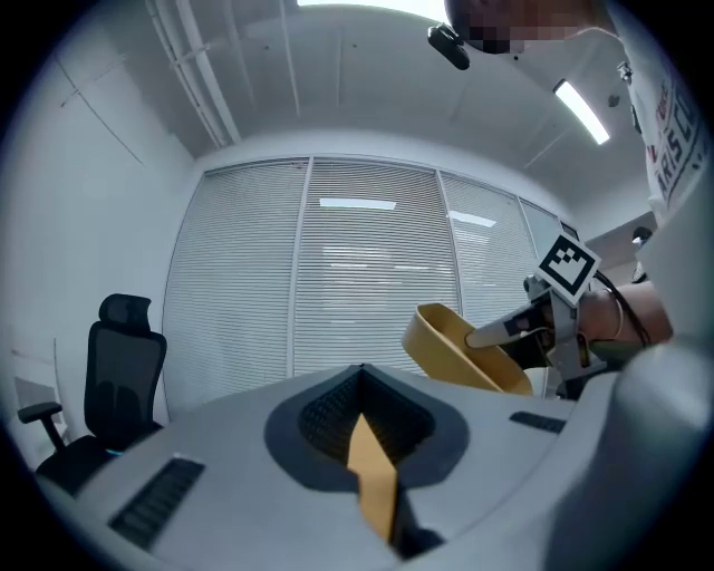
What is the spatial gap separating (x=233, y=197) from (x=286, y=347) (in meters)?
1.104

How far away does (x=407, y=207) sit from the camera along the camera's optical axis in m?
1.051

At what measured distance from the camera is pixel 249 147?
1.052 meters

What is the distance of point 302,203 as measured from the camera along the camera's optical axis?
3.249 feet

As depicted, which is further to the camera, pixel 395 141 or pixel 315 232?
pixel 395 141

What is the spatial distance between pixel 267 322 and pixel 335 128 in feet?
5.384

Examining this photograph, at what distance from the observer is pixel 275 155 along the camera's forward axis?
3.400ft

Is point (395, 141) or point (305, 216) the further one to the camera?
point (395, 141)

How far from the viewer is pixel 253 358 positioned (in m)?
0.812

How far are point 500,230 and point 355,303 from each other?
1.325 meters

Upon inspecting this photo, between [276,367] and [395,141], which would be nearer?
[276,367]

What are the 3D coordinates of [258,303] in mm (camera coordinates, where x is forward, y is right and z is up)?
(869, -562, -106)

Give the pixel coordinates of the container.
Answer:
[452,340]

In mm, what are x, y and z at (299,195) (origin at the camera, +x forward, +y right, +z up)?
(1007, -386, 595)

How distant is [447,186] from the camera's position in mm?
1131

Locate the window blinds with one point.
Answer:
(367, 268)

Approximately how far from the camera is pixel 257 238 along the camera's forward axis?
936mm

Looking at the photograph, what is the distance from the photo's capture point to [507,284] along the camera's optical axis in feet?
3.321

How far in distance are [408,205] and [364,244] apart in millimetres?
439
